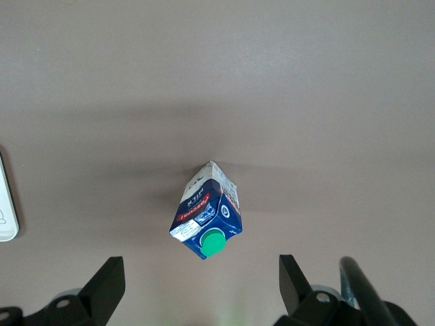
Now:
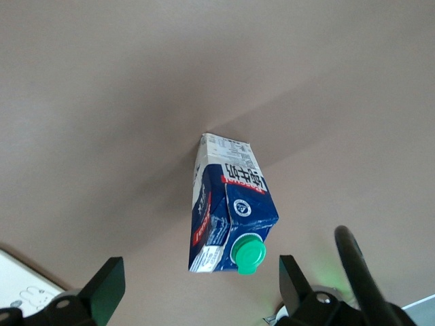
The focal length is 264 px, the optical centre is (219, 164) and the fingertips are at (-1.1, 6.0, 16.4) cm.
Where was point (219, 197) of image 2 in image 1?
[214, 197]
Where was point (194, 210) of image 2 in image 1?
[182, 203]
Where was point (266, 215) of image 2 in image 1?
[235, 225]
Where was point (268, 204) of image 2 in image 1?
[239, 220]
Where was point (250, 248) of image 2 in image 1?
[217, 238]
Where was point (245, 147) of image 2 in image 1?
[233, 186]
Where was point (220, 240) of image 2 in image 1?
[203, 222]
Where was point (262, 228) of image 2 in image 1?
[229, 231]
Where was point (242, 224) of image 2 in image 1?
[221, 219]
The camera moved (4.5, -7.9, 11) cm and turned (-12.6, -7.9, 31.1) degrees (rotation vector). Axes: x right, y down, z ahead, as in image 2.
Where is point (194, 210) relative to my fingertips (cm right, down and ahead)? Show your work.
In image 1: (182, 203)
Lens distortion: small
Corrected for the turn = (182, 203) rotated by (12.6, 7.9, -31.1) degrees = (227, 151)
Shift in y = 151 - 210 = -59 px
Pixels from centre = 151 - 164 = -13 px
Depth = (focal length · move down - pixels from centre · move ahead) / shift = (264 · (-7.9) - (-13) · 11) / (-59) = (-2085.6 - (-143)) / (-59) = -1942.6 / (-59) = 32.9 cm
Right of the camera = (x - centre x) · depth / focal length = (194 - 219) · 32.9 / 264 = -3.1 cm
Down from the camera = (y - centre y) · depth / focal length = (210 - 164) · 32.9 / 264 = 5.7 cm
Offset = (right, down, depth) - fingertips = (-3.1, 5.7, 32.9) - (-1.1, 6.0, 16.4) = (-2.0, -0.3, 16.5) cm
If I closed now, would that point be between the fingertips? no
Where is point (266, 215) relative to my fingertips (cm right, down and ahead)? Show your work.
In image 1: (235, 225)
Lens distortion: small
Corrected for the turn = (235, 225) rotated by (12.6, 7.9, -31.1) degrees = (284, 143)
Shift in y = 143 - 215 = -72 px
Pixels from centre = 143 - 164 = -21 px
Depth = (focal length · move down - pixels from centre · move ahead) / shift = (264 · (-7.9) - (-21) · 11) / (-72) = (-2085.6 - (-231)) / (-72) = -1854.6 / (-72) = 25.8 cm
Right of the camera = (x - centre x) · depth / focal length = (266 - 219) · 25.8 / 264 = 4.6 cm
Down from the camera = (y - centre y) · depth / focal length = (215 - 164) · 25.8 / 264 = 5.0 cm
Offset = (right, down, depth) - fingertips = (4.6, 5.0, 25.8) - (-1.1, 6.0, 16.4) = (5.7, -1.0, 9.4) cm
If I closed now, would that point be between the fingertips? no
